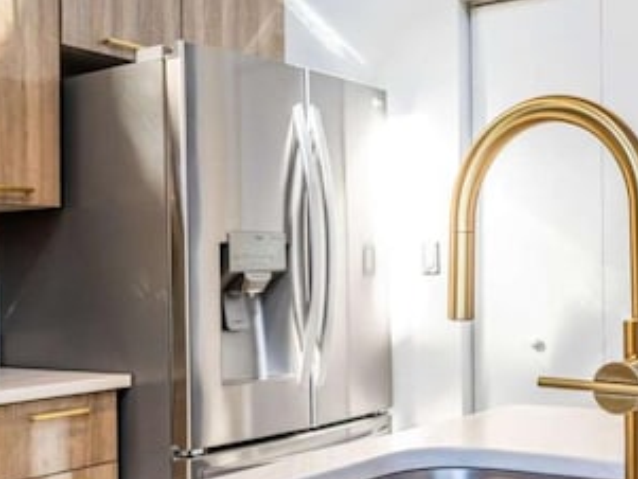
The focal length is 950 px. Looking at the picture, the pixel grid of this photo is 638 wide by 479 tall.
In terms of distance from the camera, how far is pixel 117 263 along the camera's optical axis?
2613 mm

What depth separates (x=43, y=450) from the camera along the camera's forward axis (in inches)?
91.7

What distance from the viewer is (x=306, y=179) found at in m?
2.80

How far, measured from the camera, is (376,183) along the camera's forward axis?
10.0 ft

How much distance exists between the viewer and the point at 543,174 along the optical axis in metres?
2.93

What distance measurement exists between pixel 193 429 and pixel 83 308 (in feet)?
1.65

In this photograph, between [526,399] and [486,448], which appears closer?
[486,448]

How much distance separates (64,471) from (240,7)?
165cm

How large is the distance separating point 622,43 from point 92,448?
74.2 inches

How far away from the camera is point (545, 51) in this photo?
296 centimetres

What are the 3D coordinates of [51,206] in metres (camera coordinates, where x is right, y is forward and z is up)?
(-0.72, 2.69, 0.09)

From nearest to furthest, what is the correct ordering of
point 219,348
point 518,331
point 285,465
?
point 285,465 < point 219,348 < point 518,331

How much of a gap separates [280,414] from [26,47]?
119 cm

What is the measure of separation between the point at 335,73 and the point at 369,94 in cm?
35

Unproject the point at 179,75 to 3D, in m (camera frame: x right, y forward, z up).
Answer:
(-0.35, 2.50, 0.42)

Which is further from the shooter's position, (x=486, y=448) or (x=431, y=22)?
(x=431, y=22)

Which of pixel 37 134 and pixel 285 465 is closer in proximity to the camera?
pixel 285 465

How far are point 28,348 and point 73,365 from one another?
21 centimetres

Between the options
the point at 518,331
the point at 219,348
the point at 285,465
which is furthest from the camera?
the point at 518,331

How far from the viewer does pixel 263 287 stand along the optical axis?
2.67 meters

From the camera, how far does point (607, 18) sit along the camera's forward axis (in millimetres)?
2828

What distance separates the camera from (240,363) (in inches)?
102

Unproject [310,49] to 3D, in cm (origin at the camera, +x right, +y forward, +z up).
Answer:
(-3, 345, 68)
